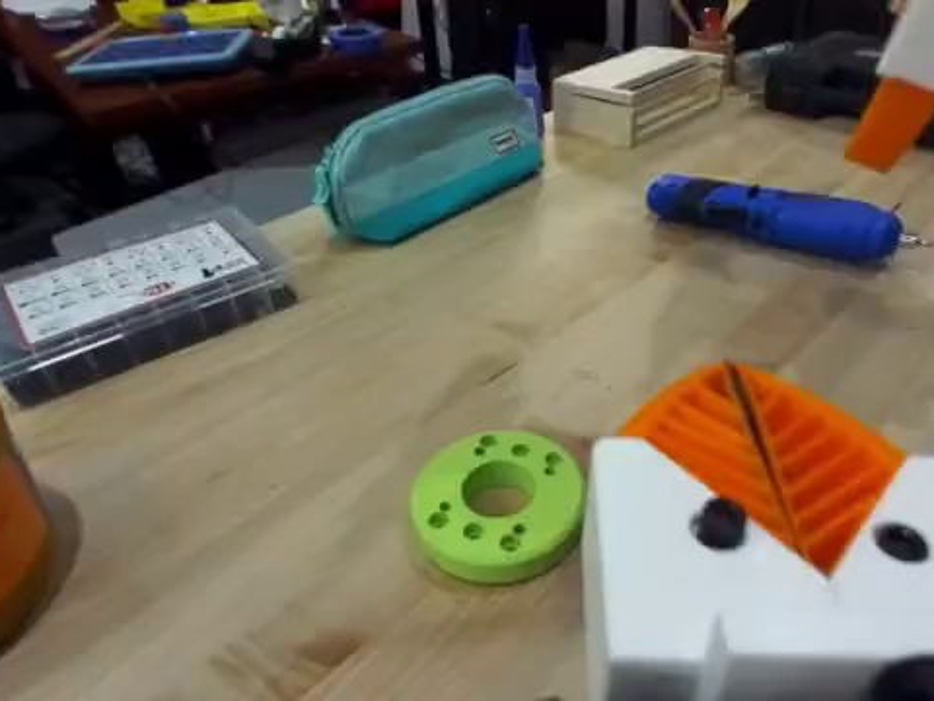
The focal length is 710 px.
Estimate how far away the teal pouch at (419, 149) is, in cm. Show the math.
True span: about 10.4 cm
Edge pixels: (398, 103), (451, 216)
Span in pixels = sqrt((451 - 398)^2 + (216 - 103)^2) = 125 px
Depth = focal length * true span / span in pixels = 710 * 10.4 / 125 = 59.1 cm
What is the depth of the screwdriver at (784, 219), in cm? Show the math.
True span: about 4.5 cm
Edge pixels: (779, 247), (790, 191)
Span in pixels = sqrt((790 - 779)^2 + (247 - 191)^2) = 57 px
Depth = focal length * true span / span in pixels = 710 * 4.5 / 57 = 56.1 cm
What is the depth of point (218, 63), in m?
1.331
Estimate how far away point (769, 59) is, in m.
0.846
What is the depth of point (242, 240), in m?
0.552
